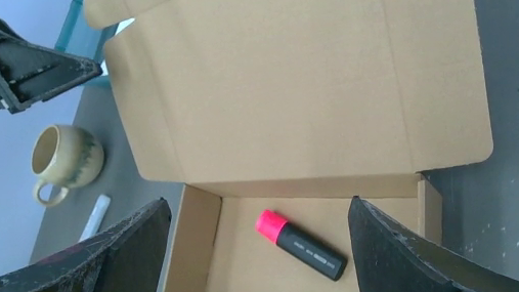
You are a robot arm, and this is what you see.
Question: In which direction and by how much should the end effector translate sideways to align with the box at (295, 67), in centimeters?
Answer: 2.5 cm right.

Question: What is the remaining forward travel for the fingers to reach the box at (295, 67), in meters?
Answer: Around 0.178 m to go.

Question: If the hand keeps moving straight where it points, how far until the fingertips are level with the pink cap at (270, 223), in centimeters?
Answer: 12.8 cm forward.

